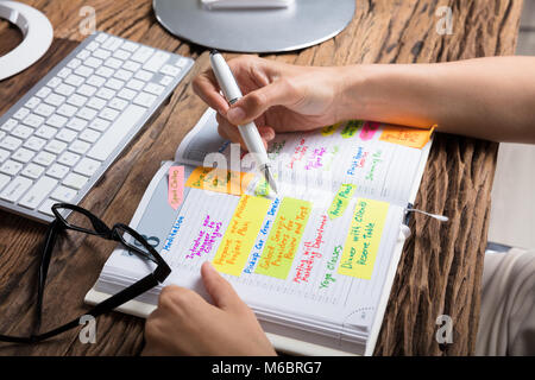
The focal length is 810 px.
How long is the orange sticky note near column 219, row 181 in actual size? A rough figure will do. Answer: about 6 cm
Can you estimate how wide the orange sticky note near column 219, row 181 actually is? A rough figure will do. Answer: about 2 cm
How long is the colorful sticky note near column 284, row 238, as best you can tell? A rough figure will do. Answer: about 7 cm
